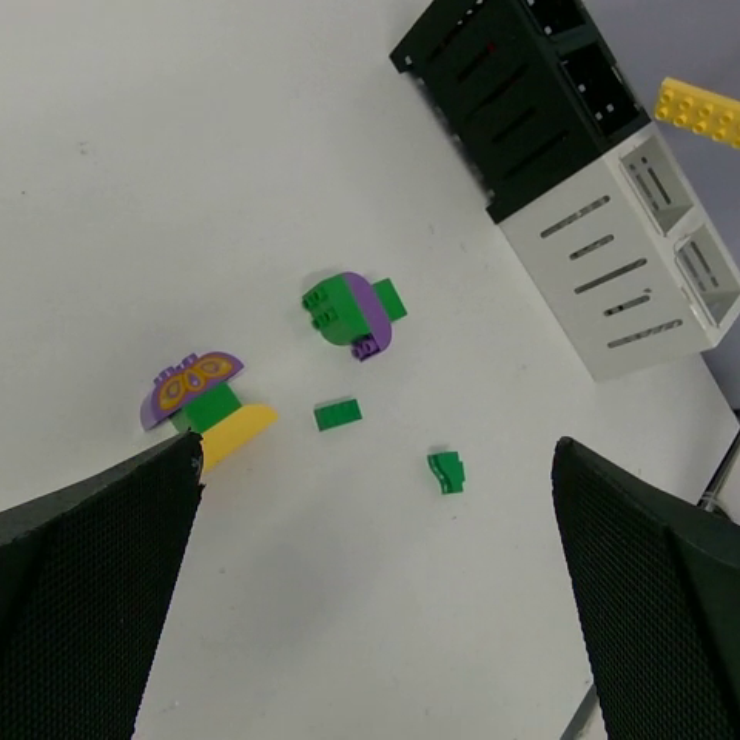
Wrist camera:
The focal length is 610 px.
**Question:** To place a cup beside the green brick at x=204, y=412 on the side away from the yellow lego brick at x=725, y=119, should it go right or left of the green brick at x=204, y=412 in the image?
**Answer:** Left

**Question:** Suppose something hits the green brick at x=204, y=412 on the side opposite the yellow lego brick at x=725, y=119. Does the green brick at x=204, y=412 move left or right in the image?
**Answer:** Right

